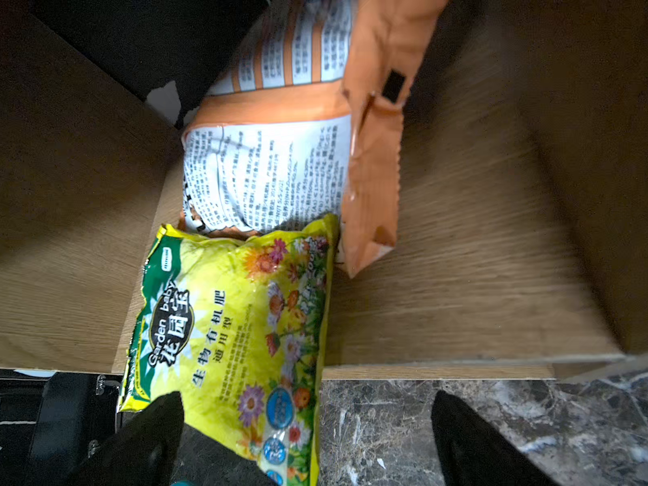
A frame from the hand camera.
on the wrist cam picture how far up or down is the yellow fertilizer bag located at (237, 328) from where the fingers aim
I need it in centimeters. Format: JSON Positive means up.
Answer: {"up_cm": 0.5}
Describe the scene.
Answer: Two plastic packages lie in an open wooden compartment, one orange and white with printed text and the other yellow and green with flower pictures. The yellow one sticks out over the front edge, above a dark marbled surface. Dark gripper fingertips show at the bottom of the view.
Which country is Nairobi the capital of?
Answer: Kenya
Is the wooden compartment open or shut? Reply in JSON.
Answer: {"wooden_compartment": "open"}
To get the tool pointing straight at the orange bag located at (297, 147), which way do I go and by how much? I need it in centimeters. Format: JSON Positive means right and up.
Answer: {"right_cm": -0.4, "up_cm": 7.1}
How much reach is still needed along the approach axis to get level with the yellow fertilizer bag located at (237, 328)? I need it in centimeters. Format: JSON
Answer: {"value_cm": 3.1}
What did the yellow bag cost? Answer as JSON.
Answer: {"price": null, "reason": "can't tell from the photo"}
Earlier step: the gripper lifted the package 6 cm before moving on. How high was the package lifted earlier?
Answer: The package was lifted 6 cm.
